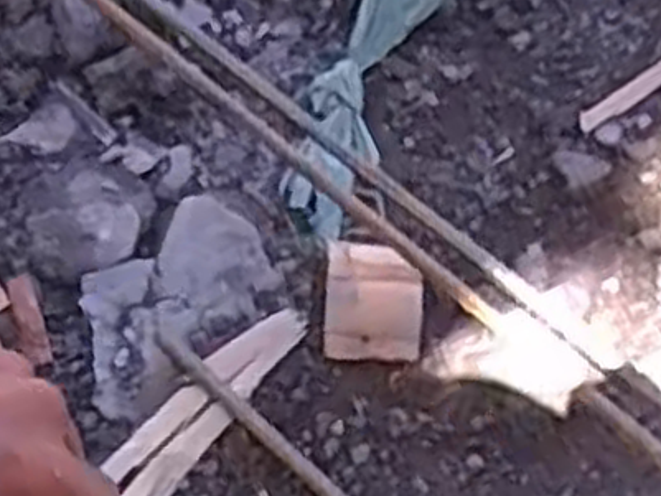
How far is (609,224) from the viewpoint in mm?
764

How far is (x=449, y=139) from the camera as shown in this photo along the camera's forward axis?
77.4cm

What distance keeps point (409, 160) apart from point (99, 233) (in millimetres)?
201

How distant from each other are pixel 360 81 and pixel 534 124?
116 mm

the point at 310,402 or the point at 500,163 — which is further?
the point at 500,163

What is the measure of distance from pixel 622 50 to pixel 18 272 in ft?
1.39

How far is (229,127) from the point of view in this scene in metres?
0.76

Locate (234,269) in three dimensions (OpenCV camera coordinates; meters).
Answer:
(-0.057, 0.013, 0.712)

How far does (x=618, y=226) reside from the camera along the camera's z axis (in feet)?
2.50

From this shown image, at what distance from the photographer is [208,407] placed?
673 mm

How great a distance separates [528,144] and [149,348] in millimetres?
277

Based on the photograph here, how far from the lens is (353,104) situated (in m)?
0.77

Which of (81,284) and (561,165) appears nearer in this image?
(81,284)

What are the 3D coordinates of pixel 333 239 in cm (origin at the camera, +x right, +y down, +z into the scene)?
(0.2, -0.5, 72.8)

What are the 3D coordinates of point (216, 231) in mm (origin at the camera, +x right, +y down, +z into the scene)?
(-69, -10, 721)

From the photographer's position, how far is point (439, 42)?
80.4 cm

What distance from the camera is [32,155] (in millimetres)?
729

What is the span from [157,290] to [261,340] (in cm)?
6.8

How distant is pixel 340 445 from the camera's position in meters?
0.67

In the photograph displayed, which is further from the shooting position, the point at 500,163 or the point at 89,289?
the point at 500,163

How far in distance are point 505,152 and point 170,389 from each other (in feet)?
0.87
